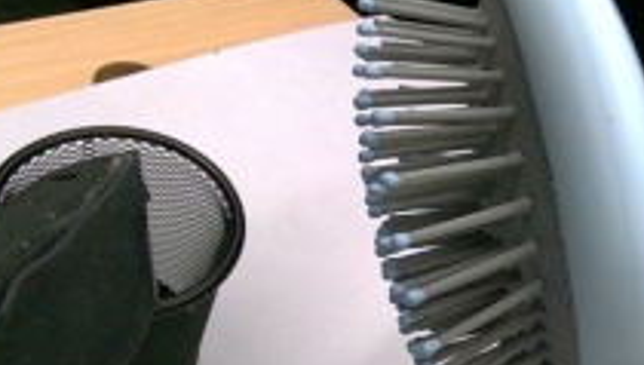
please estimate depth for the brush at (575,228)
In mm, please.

79 mm.

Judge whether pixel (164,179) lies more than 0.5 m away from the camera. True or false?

False.

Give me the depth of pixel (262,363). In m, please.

0.337 m.

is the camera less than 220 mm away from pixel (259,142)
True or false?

False.

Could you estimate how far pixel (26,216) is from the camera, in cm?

7.9 cm.

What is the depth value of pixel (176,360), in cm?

27.9 cm.

